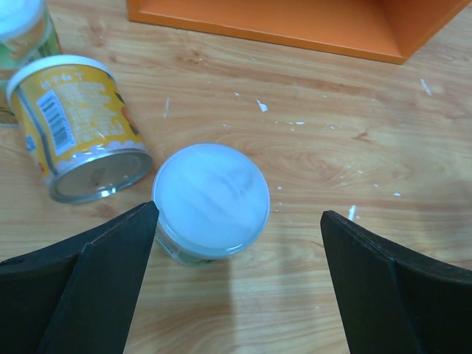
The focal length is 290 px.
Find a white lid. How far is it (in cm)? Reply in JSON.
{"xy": [211, 199], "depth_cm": 16.2}
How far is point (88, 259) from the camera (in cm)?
8.6
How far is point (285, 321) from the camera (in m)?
0.217
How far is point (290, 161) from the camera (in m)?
0.273
